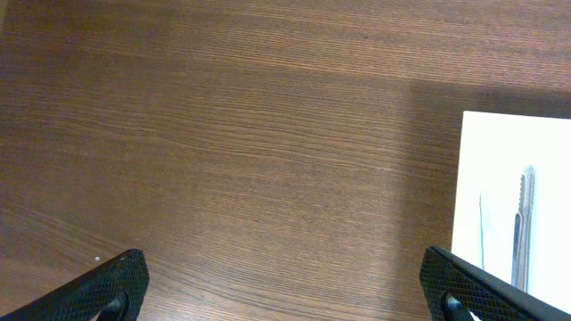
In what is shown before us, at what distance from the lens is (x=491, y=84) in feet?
0.981

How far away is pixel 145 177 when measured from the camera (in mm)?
348

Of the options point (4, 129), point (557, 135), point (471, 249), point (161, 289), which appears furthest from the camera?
point (4, 129)

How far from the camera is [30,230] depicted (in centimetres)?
36.5

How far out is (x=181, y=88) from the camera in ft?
1.149

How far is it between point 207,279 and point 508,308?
31.6cm

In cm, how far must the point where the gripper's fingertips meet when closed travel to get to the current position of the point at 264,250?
23.5

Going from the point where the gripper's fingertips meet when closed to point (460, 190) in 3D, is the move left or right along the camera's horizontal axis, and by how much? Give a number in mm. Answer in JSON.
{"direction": "right", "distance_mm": 155}

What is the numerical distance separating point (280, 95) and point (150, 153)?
0.565ft

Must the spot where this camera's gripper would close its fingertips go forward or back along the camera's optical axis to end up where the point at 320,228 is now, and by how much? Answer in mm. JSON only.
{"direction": "forward", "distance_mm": 217}

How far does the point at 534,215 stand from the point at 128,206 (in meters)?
0.428

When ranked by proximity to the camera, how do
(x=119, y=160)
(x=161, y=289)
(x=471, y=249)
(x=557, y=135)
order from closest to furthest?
(x=557, y=135) → (x=471, y=249) → (x=161, y=289) → (x=119, y=160)

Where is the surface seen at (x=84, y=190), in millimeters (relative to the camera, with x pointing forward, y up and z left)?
(359, -36, 253)

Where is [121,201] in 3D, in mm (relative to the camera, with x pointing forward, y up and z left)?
(350, -49, 201)

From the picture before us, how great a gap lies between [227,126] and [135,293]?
264mm

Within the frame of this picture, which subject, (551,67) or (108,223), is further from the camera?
(108,223)

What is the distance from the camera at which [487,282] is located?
68 mm

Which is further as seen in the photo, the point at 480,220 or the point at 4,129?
the point at 4,129

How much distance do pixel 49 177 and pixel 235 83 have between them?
0.271 m

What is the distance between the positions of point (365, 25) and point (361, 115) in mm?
103

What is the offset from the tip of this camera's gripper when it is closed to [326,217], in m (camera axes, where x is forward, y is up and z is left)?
(0.218, -0.026, -0.043)

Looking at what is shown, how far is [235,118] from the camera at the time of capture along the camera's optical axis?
337mm

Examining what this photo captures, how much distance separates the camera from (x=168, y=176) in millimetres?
344

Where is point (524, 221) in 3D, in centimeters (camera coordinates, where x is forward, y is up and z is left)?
(27.6, -5.8, -22.8)

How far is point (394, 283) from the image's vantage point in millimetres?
297

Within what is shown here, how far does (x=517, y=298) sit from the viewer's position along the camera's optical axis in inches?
2.42

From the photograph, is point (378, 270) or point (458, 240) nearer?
point (458, 240)
